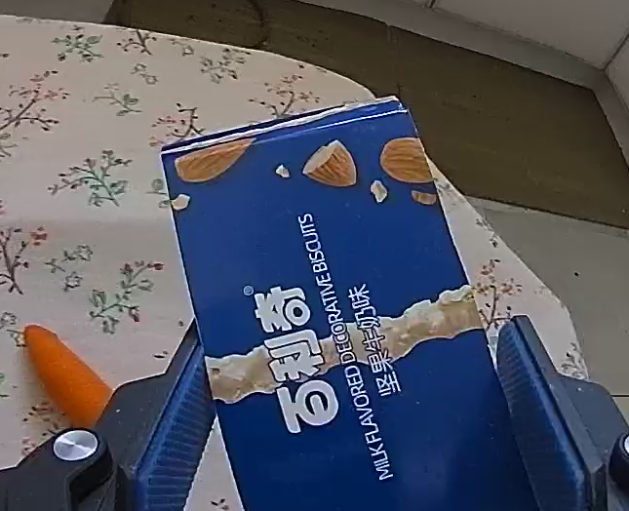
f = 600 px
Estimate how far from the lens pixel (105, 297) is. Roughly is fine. 33 cm
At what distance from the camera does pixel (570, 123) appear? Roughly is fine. 107 cm
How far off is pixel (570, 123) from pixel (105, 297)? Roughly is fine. 99 cm
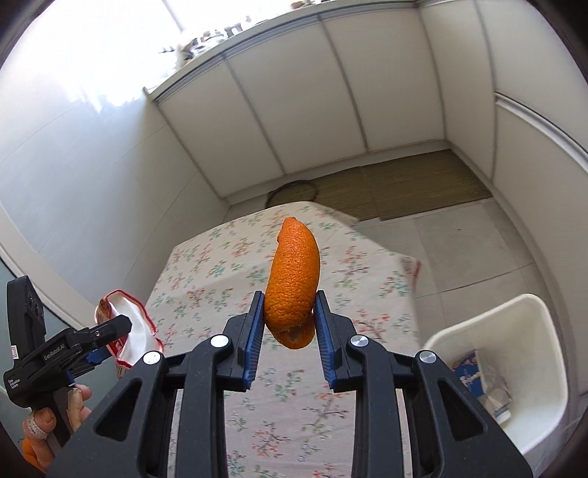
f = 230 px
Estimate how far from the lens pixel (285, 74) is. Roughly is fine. 70 cm
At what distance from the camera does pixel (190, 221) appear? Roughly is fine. 95 cm
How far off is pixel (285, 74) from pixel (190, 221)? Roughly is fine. 75 cm
